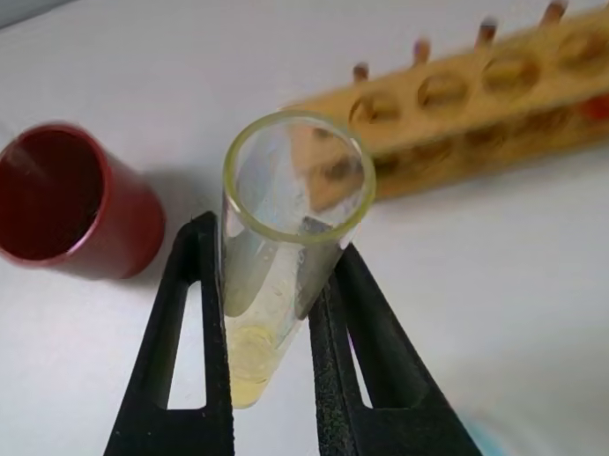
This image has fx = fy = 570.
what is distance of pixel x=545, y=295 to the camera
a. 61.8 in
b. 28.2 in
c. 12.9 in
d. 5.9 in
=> c
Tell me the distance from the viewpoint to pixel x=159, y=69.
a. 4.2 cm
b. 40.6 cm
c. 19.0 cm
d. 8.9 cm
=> b
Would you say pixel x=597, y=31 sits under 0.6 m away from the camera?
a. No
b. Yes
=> b
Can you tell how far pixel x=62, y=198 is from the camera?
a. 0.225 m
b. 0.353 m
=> b
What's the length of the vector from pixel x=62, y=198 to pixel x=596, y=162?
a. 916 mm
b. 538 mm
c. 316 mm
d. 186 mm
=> c
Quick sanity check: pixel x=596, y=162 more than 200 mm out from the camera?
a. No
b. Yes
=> b
